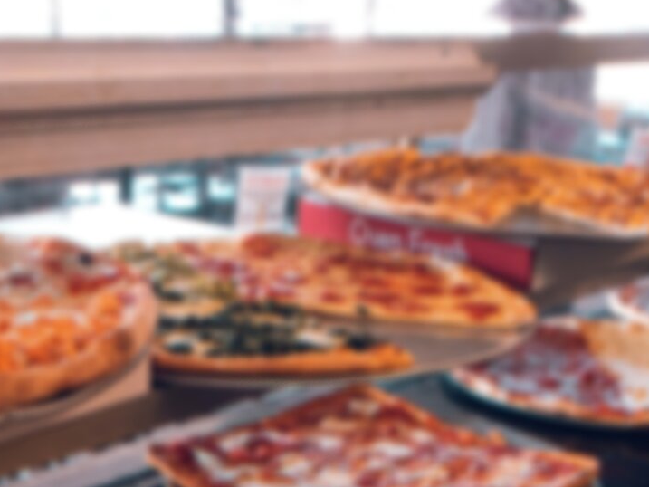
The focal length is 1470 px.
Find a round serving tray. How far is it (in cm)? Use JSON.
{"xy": [404, 335], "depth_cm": 141.4}
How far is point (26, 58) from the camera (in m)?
0.99
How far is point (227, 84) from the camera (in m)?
1.09
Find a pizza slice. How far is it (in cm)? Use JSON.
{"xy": [369, 480], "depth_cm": 139.0}
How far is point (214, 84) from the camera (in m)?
1.08
